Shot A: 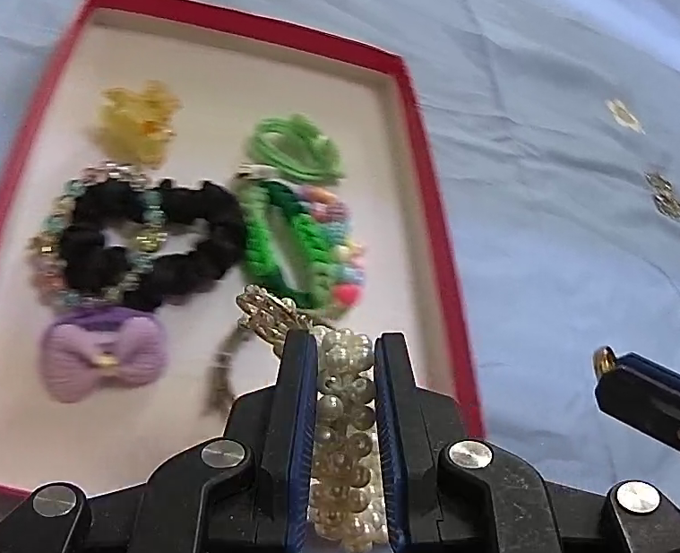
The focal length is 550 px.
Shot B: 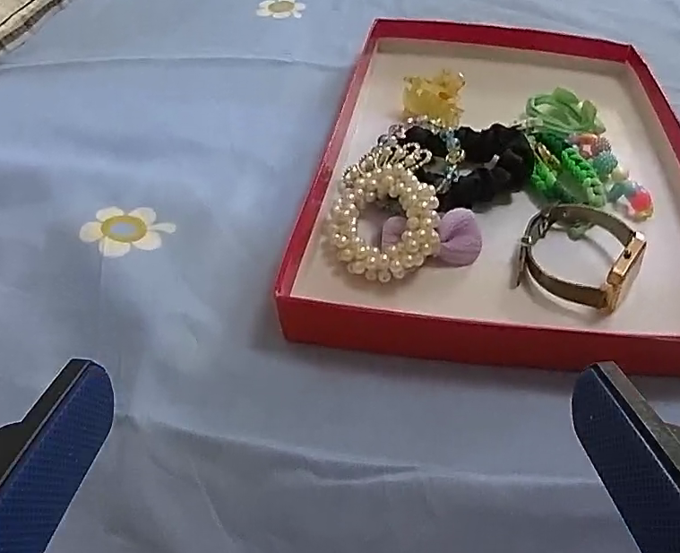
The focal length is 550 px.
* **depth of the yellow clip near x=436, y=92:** 32.3 centimetres
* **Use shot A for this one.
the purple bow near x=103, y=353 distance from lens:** 19.7 centimetres
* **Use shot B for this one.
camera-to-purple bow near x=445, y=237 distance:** 25.4 centimetres
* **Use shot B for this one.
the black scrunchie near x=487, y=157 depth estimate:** 29.9 centimetres
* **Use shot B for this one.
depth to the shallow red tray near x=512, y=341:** 20.3 centimetres
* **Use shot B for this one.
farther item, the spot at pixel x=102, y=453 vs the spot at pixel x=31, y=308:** The spot at pixel x=31, y=308
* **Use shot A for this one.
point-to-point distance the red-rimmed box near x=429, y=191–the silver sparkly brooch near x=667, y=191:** 31.2 centimetres
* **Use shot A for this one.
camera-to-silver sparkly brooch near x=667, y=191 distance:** 46.1 centimetres
